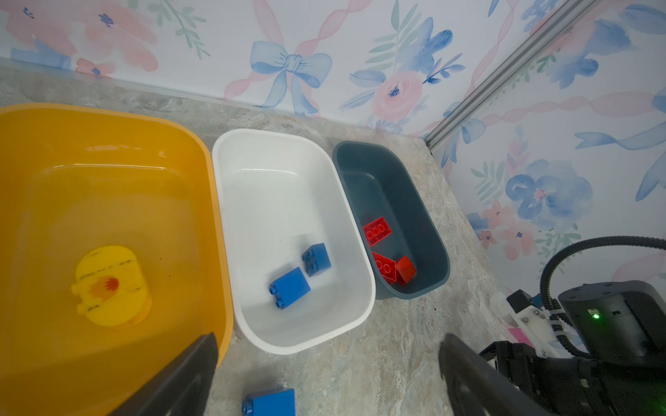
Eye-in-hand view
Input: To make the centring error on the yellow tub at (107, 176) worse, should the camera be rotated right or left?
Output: Right.
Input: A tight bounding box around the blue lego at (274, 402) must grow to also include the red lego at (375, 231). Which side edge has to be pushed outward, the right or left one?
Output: Right.
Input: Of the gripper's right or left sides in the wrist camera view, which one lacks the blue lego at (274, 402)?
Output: Right.
